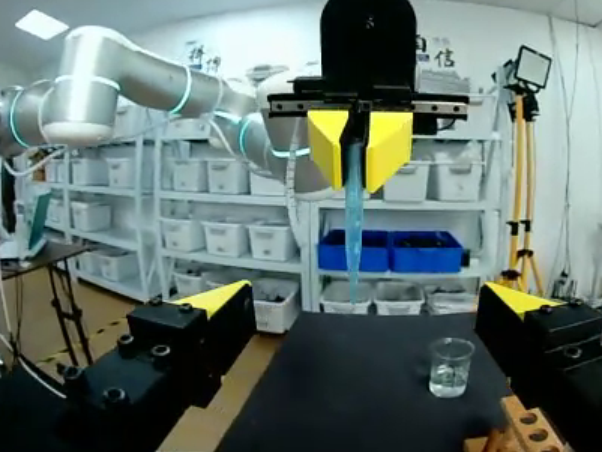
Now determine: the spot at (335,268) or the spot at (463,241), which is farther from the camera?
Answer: spot at (463,241)
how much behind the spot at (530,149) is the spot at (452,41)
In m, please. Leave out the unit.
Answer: 0.36
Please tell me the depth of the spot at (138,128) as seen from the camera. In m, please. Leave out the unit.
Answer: 2.18
